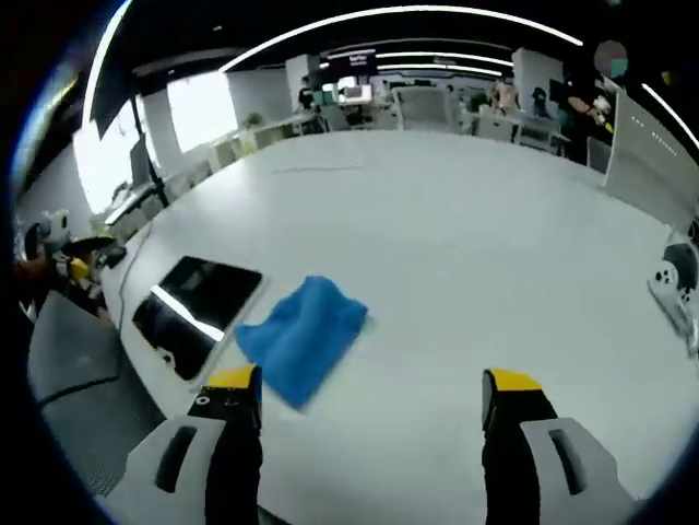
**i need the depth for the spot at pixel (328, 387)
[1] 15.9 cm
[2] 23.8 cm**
[1]

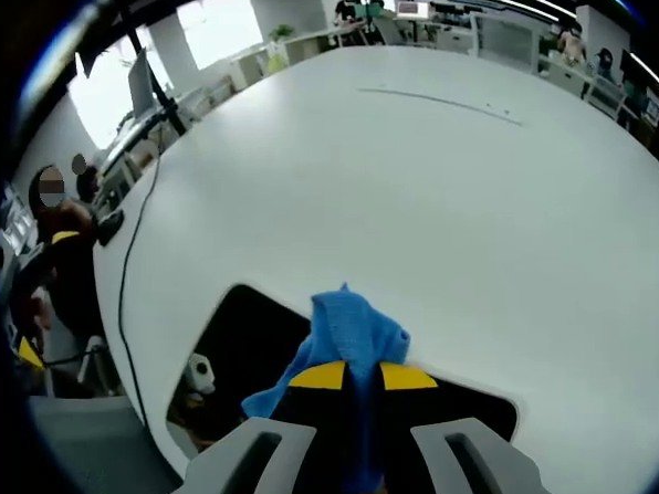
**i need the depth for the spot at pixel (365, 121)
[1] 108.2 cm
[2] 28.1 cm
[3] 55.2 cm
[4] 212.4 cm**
[2]

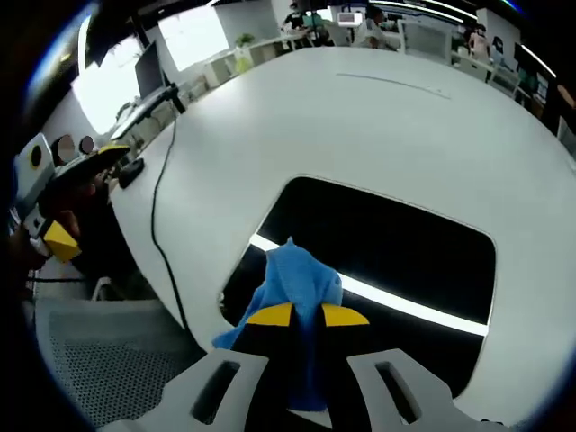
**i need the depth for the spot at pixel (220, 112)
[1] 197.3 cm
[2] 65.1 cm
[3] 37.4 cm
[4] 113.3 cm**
[3]

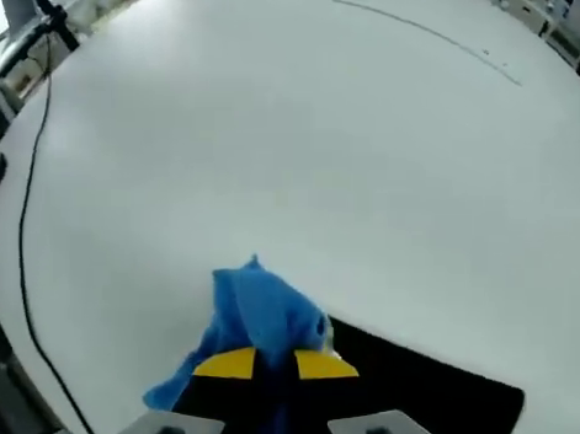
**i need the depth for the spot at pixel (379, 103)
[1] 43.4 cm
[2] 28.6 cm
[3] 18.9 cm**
[3]

